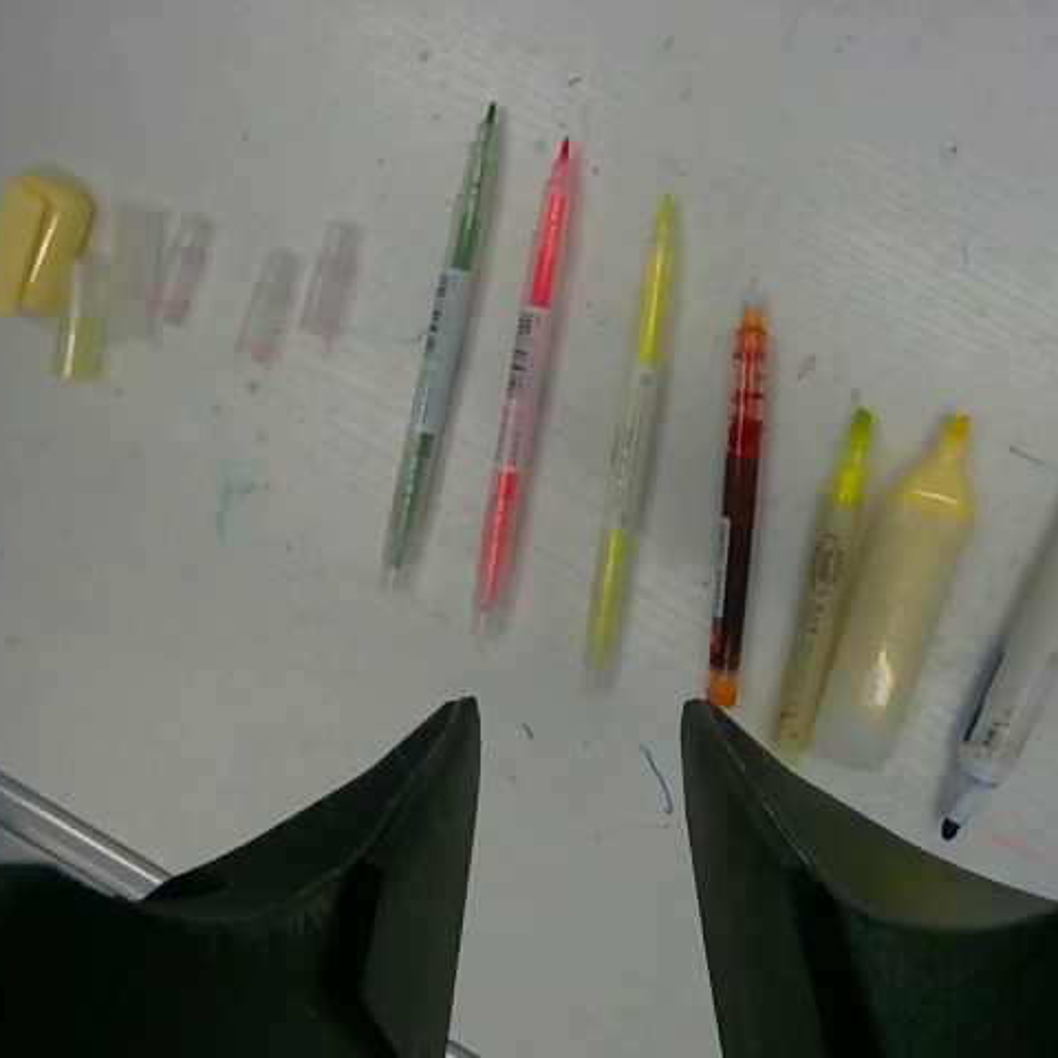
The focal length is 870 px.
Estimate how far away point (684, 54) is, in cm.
22.6
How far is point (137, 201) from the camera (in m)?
0.267
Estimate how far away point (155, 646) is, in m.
0.304
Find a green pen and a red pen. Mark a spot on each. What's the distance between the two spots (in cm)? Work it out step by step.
Green pen: pixel (472, 208), depth ≈ 24.2 cm
Red pen: pixel (536, 318), depth ≈ 24.2 cm
Offset in the image plane ≈ 3.6 cm
Depth offset = 24.2 - 24.2 = 0.0 cm
Straight-line distance = √(offset in the image plane² + depth offset²) = √(3.6² + 0.0²) = 3.6 cm
